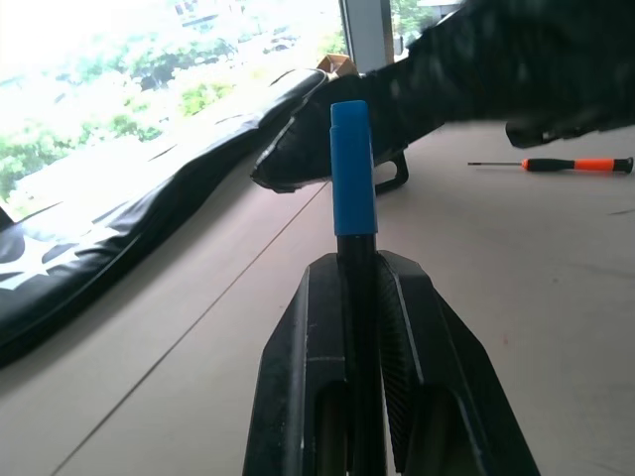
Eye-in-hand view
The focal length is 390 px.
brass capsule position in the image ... Not in view.
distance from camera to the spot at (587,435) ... 19.7 cm.
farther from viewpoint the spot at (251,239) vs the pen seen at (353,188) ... The spot at (251,239).
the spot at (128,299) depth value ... 35.1 cm.
